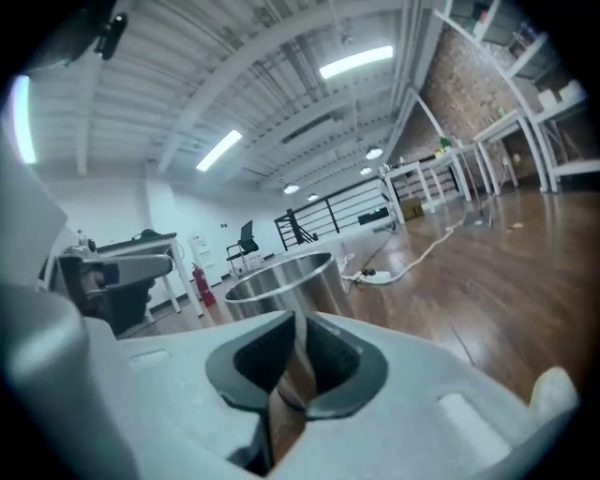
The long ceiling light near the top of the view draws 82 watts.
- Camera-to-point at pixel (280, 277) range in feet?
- about 1.2 feet
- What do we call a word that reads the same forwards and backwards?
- A word that reads the same in both directions is called a palindrome.
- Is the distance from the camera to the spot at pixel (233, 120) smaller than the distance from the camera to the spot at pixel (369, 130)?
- yes
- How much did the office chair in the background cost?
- The photo can't tell that.
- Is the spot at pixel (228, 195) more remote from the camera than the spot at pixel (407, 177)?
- yes
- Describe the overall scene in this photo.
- A wide-angle view looks past a pale gripper with dark jaws into a bright, open room with a shiny wooden floor. A metallic cylindrical container sits just beyond the jaws, with tables, a chair, a railing and a brick wall farther back. Bright lights hang from a pale, ribbed ceiling.
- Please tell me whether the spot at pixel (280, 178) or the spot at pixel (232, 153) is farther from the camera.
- the spot at pixel (280, 178)
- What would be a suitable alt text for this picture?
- Fisheye view from a gripper facing a round metal container in a spacious workshop-like room.
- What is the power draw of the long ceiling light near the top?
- 82 watts
